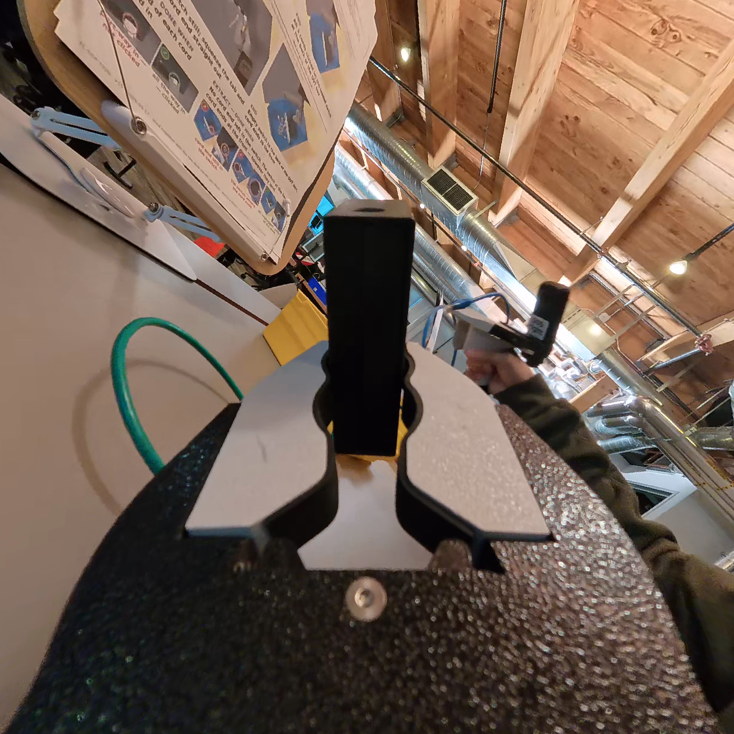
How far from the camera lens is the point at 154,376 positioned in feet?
0.819

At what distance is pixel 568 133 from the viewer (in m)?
3.074

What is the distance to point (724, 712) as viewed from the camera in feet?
0.904

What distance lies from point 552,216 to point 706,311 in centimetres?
182.2

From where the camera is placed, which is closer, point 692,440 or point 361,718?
point 361,718

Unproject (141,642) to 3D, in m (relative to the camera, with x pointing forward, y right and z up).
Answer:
(0.044, -0.031, -0.038)

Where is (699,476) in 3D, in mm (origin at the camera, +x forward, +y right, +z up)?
(3075, 3129, -1040)

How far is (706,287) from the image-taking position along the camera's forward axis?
293.6cm

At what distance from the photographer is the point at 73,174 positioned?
1.190 feet

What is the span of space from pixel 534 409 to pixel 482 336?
0.432 ft

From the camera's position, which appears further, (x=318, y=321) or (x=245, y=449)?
(x=318, y=321)

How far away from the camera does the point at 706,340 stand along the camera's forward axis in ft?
8.309

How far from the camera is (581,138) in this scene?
9.826 ft

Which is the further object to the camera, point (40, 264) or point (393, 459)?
point (393, 459)

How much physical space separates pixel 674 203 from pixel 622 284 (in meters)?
1.176

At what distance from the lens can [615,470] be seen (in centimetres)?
46.6

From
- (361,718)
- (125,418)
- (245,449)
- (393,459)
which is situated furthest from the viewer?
(393,459)

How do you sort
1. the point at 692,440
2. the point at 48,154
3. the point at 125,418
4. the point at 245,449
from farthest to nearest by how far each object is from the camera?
the point at 692,440 → the point at 48,154 → the point at 125,418 → the point at 245,449

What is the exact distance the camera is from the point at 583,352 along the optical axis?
3.613m

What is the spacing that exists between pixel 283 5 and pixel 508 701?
0.546 metres

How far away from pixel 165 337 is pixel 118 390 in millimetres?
145

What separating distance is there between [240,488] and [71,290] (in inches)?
10.39

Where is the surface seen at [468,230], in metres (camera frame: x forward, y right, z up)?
(4.038, 1.230, 1.645)
